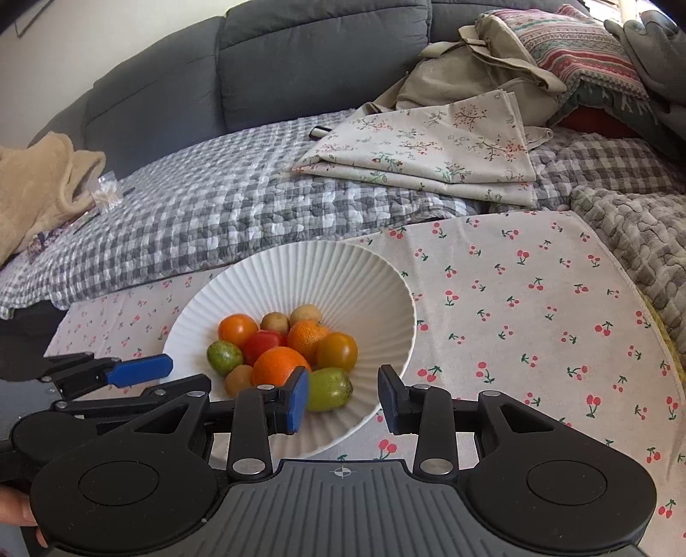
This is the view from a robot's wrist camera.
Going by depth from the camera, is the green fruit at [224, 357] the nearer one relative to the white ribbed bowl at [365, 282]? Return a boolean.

True

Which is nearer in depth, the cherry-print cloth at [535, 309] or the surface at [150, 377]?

The surface at [150, 377]

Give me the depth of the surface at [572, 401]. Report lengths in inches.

7.0 in

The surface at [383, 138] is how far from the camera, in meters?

0.428 m

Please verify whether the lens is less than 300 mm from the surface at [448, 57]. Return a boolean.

False

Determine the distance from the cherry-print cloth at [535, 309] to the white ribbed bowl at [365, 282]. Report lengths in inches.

6.0 in

